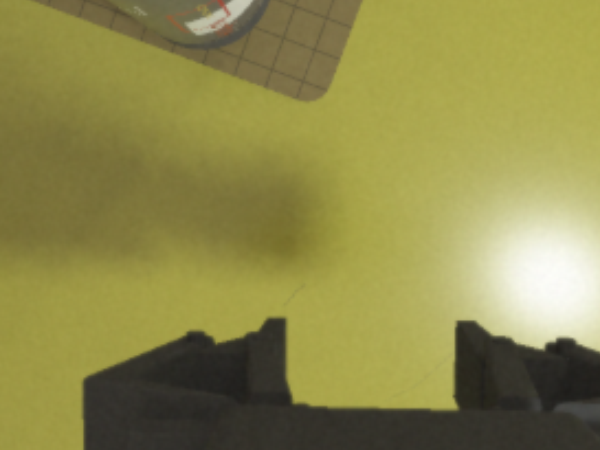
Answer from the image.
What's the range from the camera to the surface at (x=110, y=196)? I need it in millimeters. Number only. 257
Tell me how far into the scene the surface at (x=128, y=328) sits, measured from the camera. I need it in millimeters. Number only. 263
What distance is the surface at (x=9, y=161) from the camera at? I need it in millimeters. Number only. 257
